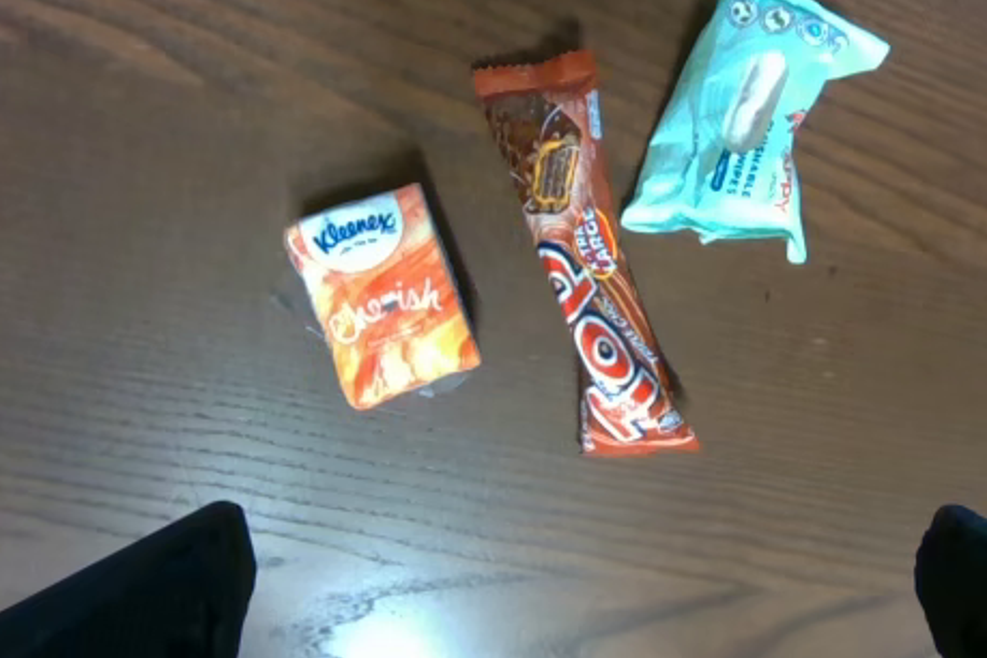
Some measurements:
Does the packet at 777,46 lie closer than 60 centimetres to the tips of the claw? Yes.
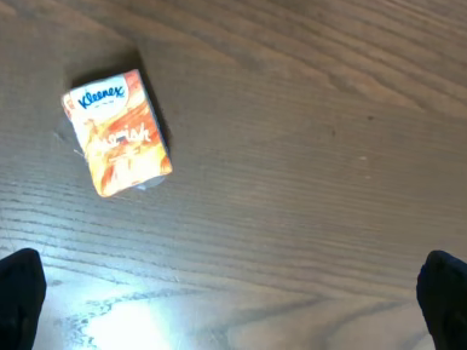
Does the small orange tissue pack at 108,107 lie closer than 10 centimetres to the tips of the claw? No.
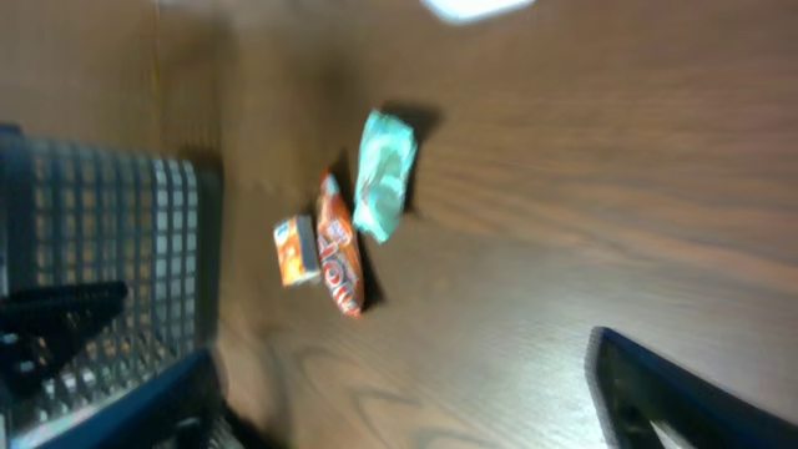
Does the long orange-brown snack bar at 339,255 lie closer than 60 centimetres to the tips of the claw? Yes.
